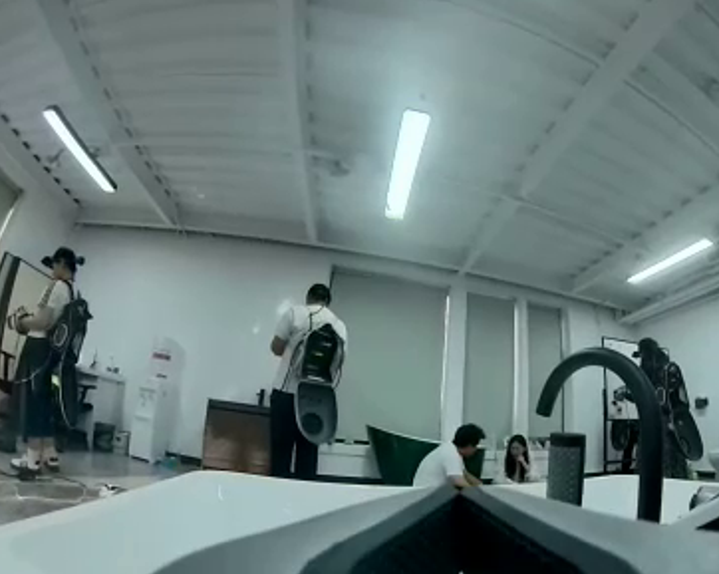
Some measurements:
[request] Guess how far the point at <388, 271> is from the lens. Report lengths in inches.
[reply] Around 171.7 inches
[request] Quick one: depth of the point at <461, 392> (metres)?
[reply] Around 3.699 metres
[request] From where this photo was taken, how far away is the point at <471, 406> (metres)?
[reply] Around 3.673 metres
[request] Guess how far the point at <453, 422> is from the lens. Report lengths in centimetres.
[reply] Around 353.5 centimetres
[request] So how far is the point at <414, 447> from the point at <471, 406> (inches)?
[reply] Around 57.4 inches
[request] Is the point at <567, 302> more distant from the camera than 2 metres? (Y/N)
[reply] Y
